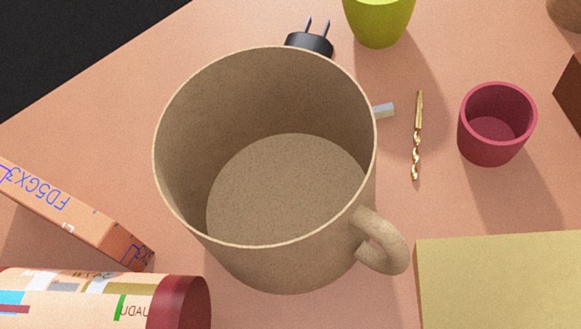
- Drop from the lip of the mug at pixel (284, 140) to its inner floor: 85 millimeters
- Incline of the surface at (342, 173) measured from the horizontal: 0°
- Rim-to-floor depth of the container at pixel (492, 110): 30 millimeters
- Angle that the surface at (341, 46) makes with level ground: 0°
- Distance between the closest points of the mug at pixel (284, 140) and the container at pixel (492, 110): 53 millimeters
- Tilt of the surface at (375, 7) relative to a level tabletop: 89°
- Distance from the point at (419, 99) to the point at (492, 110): 42 millimeters
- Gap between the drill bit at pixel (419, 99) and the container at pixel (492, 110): 20 millimeters
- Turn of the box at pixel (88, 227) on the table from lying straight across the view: 29°
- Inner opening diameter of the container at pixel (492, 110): 35 millimeters
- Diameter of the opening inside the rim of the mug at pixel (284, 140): 96 millimeters
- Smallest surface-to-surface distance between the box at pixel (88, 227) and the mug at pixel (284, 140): 31 millimeters
